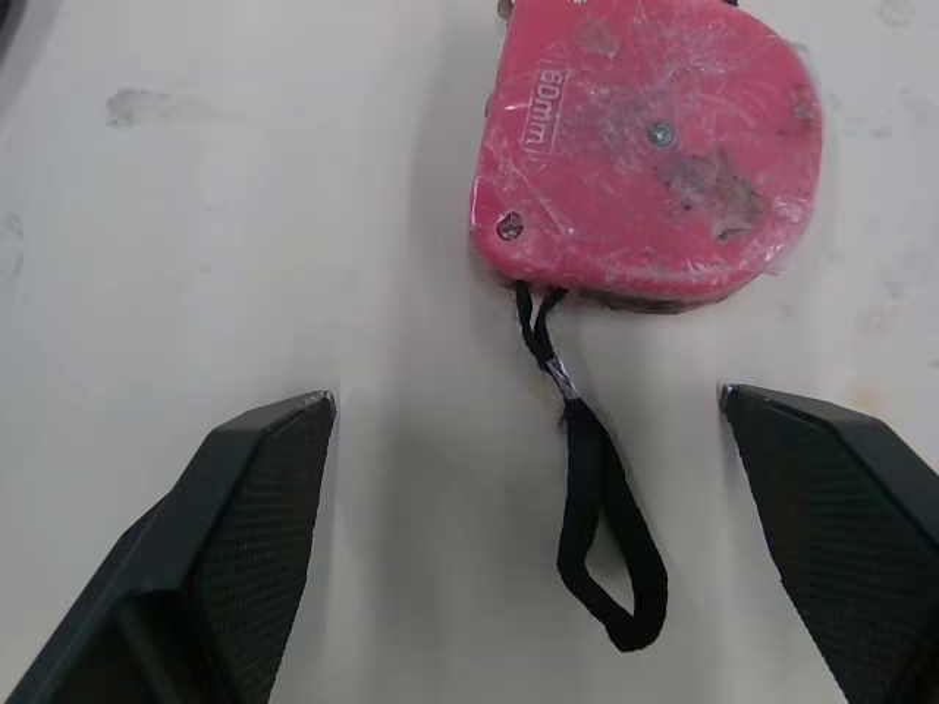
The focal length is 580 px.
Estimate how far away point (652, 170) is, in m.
0.100
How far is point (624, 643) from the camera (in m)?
0.096
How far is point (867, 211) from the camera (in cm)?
11.5
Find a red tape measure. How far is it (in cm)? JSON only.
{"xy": [646, 148], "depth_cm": 10.1}
